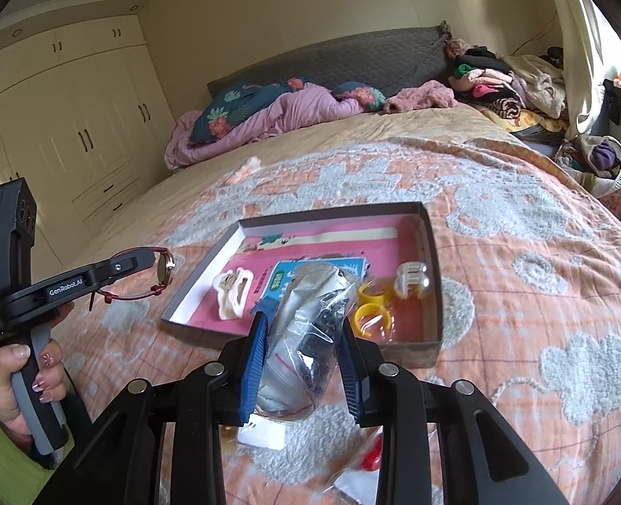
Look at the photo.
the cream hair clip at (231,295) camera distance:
29.0 cm
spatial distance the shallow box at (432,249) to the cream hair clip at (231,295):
23.4 cm
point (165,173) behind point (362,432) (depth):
221.0 cm
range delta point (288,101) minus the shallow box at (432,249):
108.3 cm
